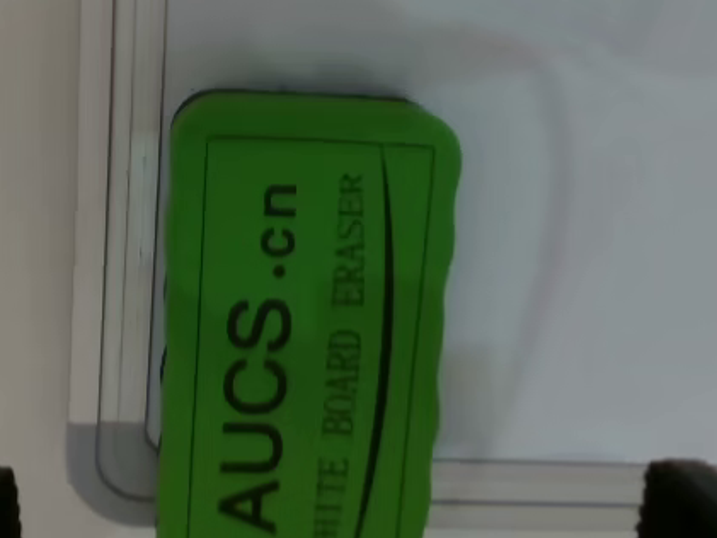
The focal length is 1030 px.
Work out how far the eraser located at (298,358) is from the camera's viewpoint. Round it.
8 inches.
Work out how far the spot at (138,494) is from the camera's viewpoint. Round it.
10 inches.
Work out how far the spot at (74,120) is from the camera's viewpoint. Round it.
8 inches.
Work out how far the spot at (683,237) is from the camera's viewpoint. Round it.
10 inches.
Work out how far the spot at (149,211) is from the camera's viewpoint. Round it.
9 inches.
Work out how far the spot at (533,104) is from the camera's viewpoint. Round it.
9 inches.
